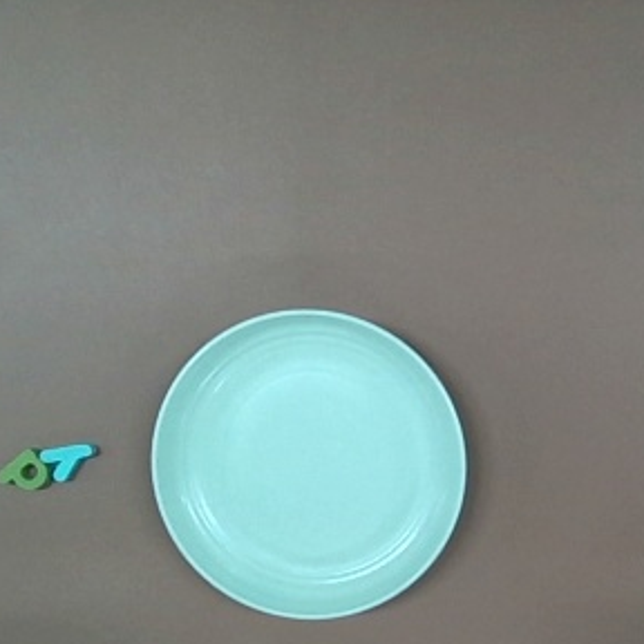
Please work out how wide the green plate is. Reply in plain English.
I'd say 199 mm.
